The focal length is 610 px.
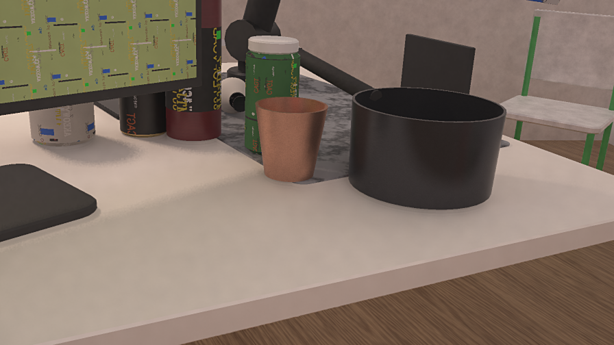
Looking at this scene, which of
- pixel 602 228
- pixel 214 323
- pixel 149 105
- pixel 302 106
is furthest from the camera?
pixel 149 105

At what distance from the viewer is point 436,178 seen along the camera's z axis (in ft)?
2.059

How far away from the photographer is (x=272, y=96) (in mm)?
752

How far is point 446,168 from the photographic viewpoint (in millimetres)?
625

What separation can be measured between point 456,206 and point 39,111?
520 millimetres

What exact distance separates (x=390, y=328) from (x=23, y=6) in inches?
58.00

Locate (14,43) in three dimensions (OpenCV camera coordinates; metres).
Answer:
(-0.273, -0.121, 0.572)

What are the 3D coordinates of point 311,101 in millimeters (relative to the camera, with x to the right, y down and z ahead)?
(5, -84, 727)

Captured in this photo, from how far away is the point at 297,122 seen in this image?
26.12 inches

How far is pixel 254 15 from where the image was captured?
110.2cm

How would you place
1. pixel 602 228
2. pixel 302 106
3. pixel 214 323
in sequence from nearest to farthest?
pixel 214 323 → pixel 602 228 → pixel 302 106

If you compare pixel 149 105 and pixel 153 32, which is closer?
pixel 153 32

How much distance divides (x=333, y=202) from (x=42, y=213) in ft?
0.938

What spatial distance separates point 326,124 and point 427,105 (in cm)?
21.4

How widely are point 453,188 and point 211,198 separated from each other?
254mm

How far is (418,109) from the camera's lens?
77.1cm

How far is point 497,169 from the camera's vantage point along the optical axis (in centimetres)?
78.7

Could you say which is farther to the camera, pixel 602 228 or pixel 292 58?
pixel 292 58

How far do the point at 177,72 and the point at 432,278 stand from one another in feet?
1.247

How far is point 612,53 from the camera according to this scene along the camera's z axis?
260.1cm

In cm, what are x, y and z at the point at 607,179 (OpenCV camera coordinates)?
(37.9, 0.8, 77.3)

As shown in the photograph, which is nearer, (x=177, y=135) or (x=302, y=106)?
(x=302, y=106)

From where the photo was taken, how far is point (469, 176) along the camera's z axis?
636mm
